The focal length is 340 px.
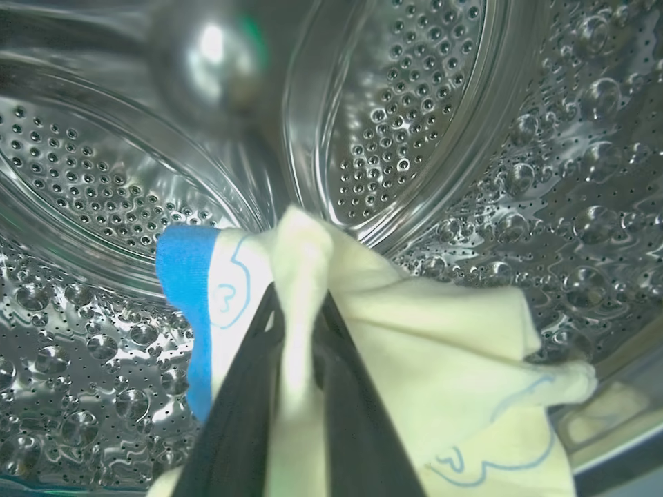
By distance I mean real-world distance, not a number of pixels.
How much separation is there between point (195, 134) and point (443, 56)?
0.209 meters

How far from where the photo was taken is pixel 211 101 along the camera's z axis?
0.272 metres

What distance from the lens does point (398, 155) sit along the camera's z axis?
0.306 m

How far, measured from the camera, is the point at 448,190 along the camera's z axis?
0.298 metres

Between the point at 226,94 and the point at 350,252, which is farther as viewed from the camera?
the point at 226,94

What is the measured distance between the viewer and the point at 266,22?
9.86 inches

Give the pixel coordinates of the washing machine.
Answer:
[64, 165]

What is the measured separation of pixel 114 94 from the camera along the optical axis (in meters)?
0.260

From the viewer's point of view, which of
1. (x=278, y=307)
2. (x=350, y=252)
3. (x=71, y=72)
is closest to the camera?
(x=278, y=307)

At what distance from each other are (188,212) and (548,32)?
311 mm

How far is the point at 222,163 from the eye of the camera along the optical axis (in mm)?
294

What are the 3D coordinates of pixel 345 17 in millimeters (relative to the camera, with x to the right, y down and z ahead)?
(10, -173, 259)

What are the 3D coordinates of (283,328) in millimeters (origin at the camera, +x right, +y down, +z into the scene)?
(-13, 21, 86)

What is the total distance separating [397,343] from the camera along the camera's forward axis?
0.378 ft

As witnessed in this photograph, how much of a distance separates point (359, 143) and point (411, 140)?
44mm

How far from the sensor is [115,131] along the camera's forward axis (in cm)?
27.5

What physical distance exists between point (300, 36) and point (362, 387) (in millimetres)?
271

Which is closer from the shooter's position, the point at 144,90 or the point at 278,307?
the point at 278,307
